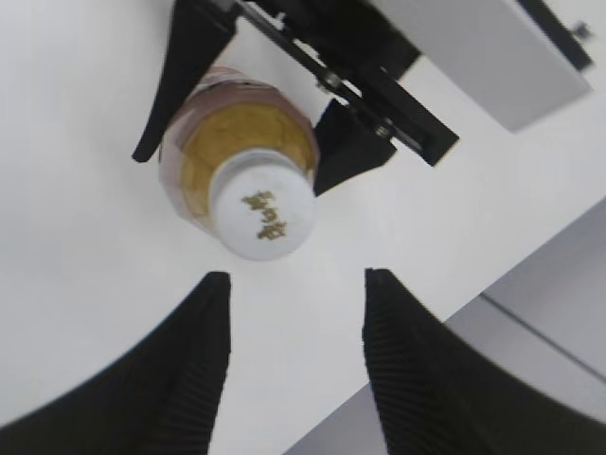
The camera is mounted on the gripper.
From the fingertips, how far forward (along the gripper axis) is the bottle @ (204,143)?
Options: 11.9 cm | 5.2 cm | 3.4 cm | 7.9 cm
7.9 cm
distance from fingertips to the cap @ (262,213)?
Options: 5.8 cm | 2.4 cm | 9.2 cm | 3.7 cm
3.7 cm
What's the planar correction from the current tool axis to the bottle @ (204,143)?
Options: right by 3.6 cm, up by 2.2 cm | left by 3.6 cm, down by 2.2 cm | right by 3.6 cm, down by 2.2 cm | left by 3.6 cm, up by 2.2 cm
left by 3.6 cm, up by 2.2 cm
